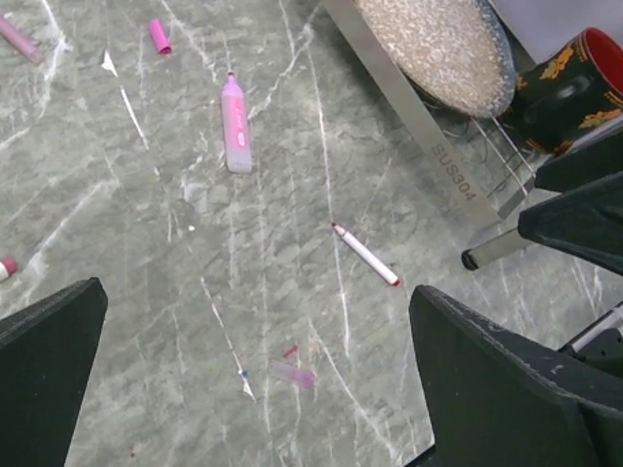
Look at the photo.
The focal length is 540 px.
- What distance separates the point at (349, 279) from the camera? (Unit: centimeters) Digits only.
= 49.8
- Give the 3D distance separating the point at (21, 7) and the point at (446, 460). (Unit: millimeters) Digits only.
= 473
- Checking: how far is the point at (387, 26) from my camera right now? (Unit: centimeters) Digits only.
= 57.2
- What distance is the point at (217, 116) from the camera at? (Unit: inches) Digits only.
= 19.2
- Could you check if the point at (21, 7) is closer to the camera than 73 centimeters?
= yes
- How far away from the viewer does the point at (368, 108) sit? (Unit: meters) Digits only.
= 0.590
